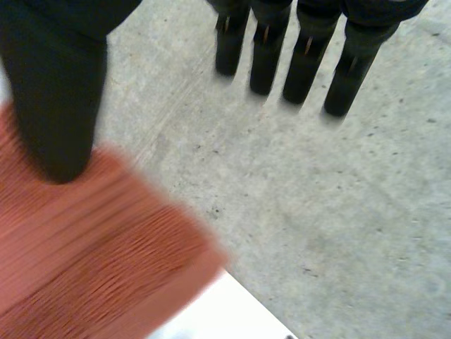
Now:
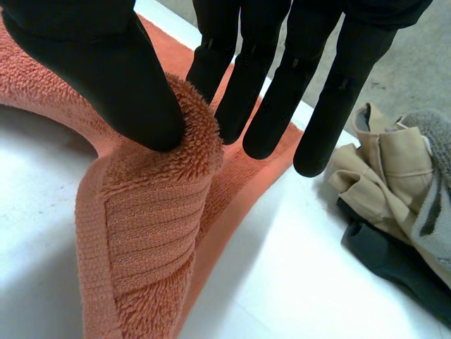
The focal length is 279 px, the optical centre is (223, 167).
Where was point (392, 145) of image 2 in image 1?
out of view
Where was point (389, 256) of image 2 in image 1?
out of view
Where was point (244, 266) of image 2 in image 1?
out of view
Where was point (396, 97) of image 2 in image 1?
[328, 288]
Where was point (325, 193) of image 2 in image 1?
out of view
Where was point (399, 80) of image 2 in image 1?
[331, 271]
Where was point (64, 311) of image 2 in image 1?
out of view
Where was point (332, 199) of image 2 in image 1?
out of view
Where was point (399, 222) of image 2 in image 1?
out of view
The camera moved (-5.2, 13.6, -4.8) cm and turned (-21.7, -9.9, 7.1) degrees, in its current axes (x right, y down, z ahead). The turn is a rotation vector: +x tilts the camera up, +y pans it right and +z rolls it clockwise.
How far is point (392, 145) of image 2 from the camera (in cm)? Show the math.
Same point in image 1: out of view, so can't triangulate
Depth by eye ≈ 22.5 cm
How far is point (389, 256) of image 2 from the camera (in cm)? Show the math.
Same point in image 1: out of view, so can't triangulate
Depth by eye ≈ 22.6 cm
